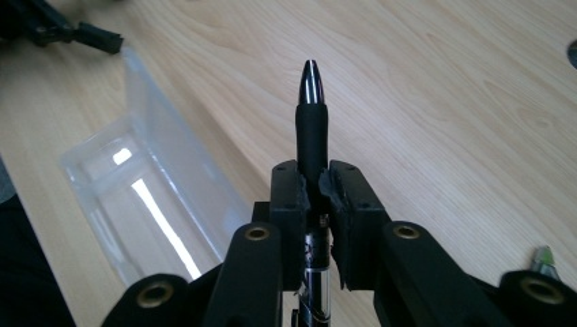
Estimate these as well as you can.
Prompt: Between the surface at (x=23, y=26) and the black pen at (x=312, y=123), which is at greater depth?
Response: the surface at (x=23, y=26)

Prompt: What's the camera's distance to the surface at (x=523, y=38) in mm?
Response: 303 millimeters

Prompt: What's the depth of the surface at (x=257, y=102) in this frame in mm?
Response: 292 millimeters

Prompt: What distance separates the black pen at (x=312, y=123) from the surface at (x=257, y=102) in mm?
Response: 209 millimeters

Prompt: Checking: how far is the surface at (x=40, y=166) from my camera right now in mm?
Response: 278 millimeters

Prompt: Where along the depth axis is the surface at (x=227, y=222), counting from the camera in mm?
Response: 252 millimeters

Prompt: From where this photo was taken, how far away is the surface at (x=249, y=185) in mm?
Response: 262 millimeters

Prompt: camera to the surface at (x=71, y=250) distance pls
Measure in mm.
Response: 250 millimeters

